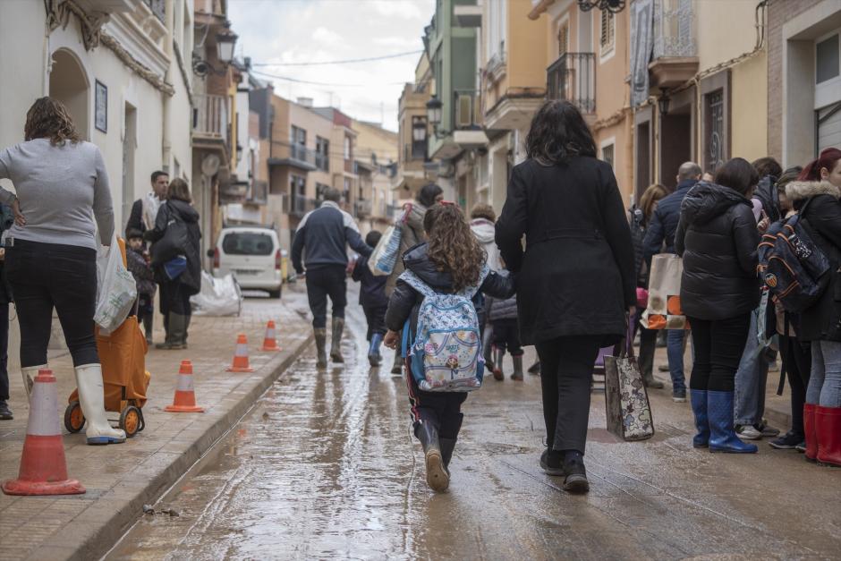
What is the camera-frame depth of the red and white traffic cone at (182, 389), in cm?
821.9
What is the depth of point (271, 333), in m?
14.047
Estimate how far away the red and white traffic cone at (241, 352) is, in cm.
1121.1
